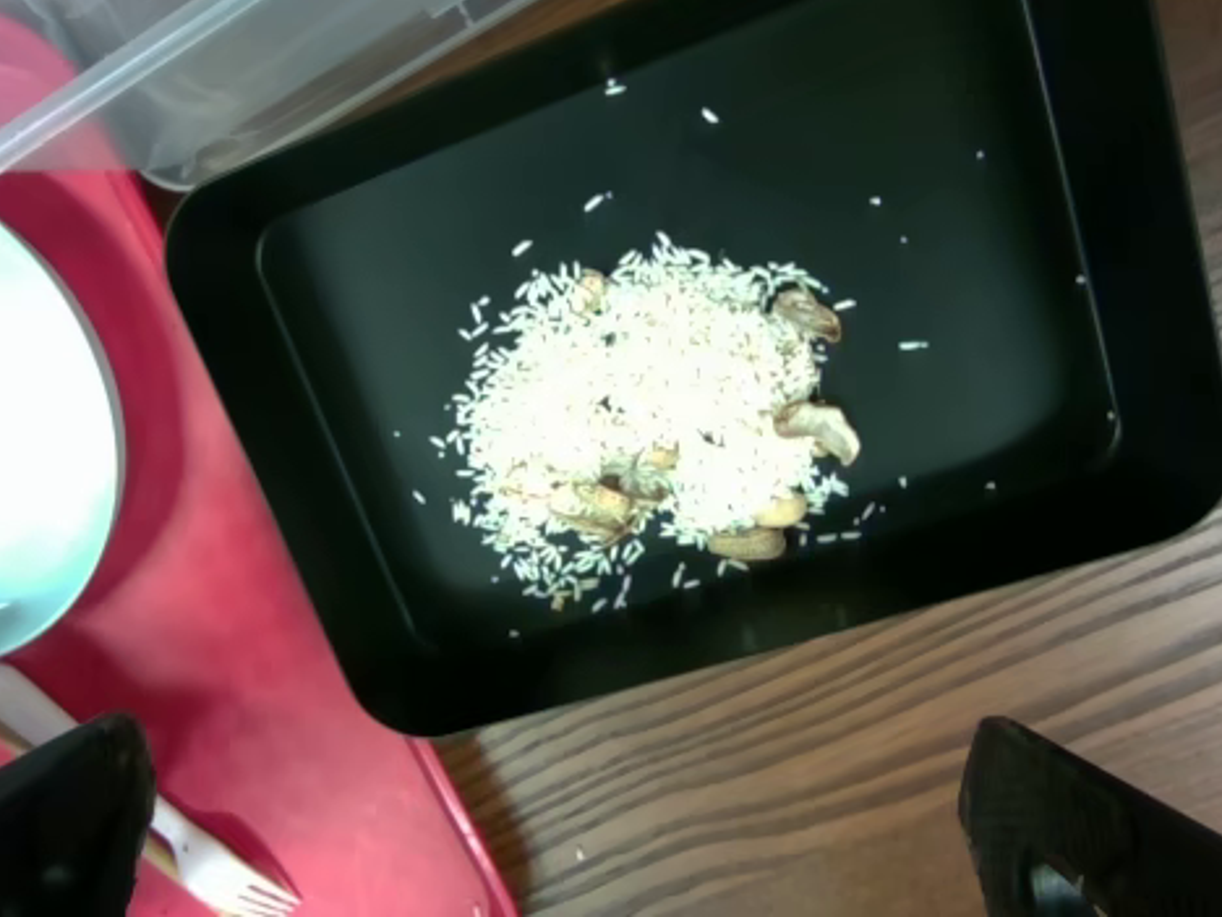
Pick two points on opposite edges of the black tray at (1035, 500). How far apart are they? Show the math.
Actual size ~ 27.1 cm
Opposite edges: (247, 450), (1182, 187)
Size in pixels = sqrt((1182 - 247)**2 + (450 - 187)**2) = 971 px
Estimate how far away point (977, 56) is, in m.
0.244
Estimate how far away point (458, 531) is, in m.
0.299
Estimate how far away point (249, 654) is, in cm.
32.1
